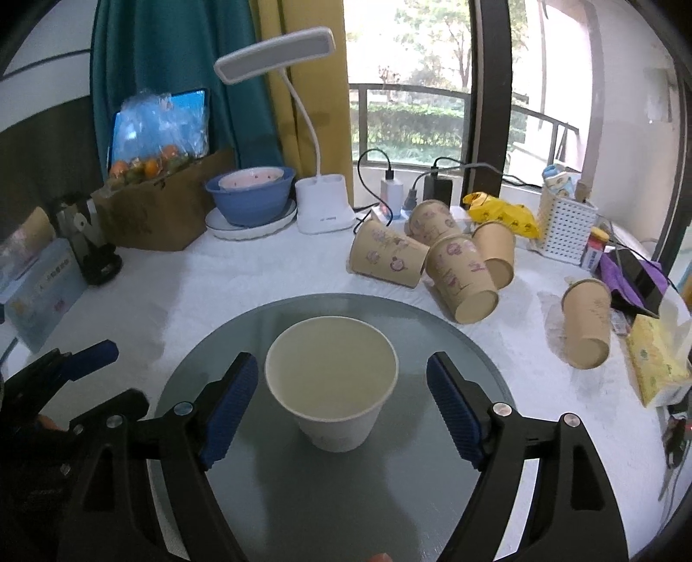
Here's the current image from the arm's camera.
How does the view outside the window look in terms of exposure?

It is very bright and partly washed out by daylight.

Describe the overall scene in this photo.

A black two-fingered gripper is positioned around a pale cup on a round grey surface, on a table with a white covering. Several brown patterned paper cups, a white lamp, a blue bowl, a cardboard box and a white basket are around it. Behind the table are teal and yellow curtains and a window with greenery outside.

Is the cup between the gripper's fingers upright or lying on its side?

Upright

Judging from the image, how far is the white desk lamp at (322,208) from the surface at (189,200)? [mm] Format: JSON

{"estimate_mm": 240}

